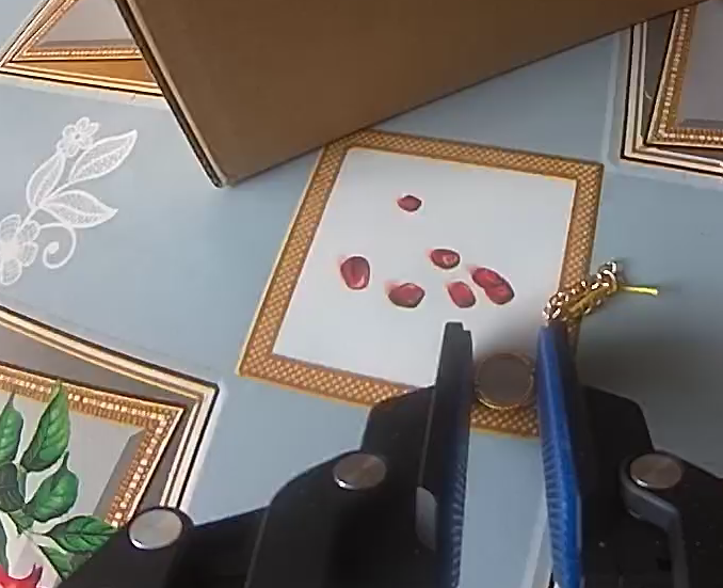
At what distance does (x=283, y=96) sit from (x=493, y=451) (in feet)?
0.281

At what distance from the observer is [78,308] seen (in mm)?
151

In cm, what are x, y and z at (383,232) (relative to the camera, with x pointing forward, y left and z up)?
(14.7, -0.5, 1.4)

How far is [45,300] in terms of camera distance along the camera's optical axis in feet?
0.505

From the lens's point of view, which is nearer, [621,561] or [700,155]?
[621,561]

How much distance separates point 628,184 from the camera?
140mm

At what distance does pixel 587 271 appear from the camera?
13.3cm

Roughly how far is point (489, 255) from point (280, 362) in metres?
0.050

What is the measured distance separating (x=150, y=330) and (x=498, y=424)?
0.259 feet

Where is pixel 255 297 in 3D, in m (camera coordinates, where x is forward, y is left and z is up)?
(0.145, 0.024, -0.001)

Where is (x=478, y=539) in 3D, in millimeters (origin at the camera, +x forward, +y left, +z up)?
(115, -20, -46)

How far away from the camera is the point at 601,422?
0.095 metres

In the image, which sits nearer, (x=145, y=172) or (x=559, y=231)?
(x=559, y=231)

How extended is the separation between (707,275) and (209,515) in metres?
0.116

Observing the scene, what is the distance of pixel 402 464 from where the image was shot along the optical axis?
0.091m

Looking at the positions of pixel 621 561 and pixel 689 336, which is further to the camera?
pixel 689 336

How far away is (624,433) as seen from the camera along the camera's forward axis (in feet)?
0.305

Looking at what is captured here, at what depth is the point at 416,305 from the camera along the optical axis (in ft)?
0.452

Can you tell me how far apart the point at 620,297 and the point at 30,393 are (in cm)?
13.7

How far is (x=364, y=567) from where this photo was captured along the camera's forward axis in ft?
0.259

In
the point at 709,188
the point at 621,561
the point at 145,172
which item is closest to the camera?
the point at 621,561

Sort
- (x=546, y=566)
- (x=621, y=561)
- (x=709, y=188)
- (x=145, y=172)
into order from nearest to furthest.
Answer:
1. (x=621, y=561)
2. (x=546, y=566)
3. (x=709, y=188)
4. (x=145, y=172)

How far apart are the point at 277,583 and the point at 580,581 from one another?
3.6cm
